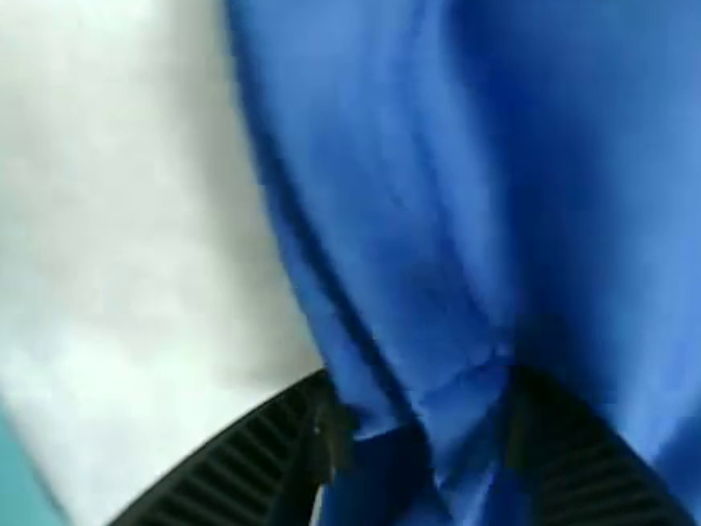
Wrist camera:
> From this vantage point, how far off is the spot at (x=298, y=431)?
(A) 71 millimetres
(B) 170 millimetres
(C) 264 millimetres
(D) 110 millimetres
D
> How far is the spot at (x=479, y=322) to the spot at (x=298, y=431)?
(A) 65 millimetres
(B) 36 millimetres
B
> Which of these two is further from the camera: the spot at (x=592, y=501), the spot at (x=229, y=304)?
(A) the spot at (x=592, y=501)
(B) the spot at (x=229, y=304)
B
